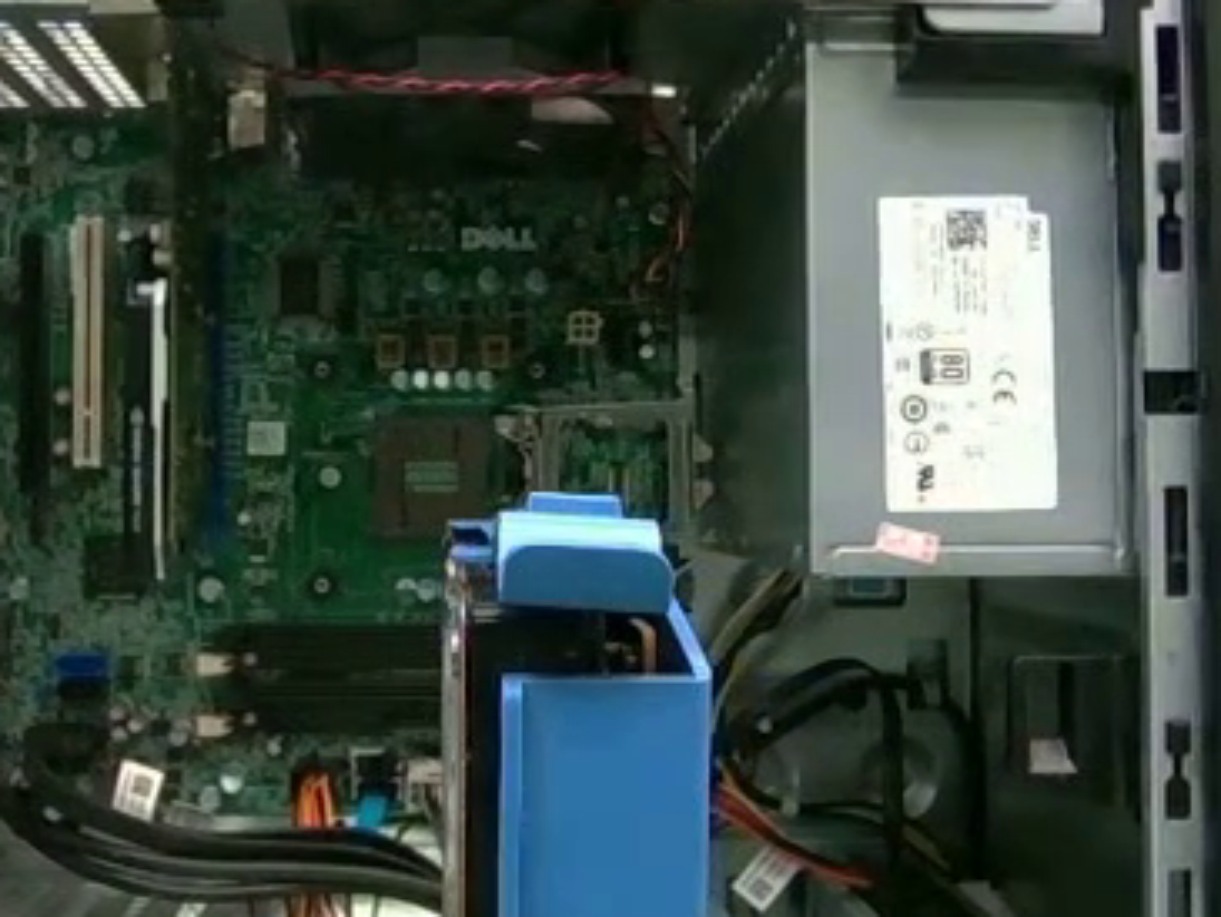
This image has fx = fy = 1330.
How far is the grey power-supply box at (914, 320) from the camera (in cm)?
32.9
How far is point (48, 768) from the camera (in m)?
0.433
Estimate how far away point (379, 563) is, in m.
0.459
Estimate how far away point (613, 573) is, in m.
0.127
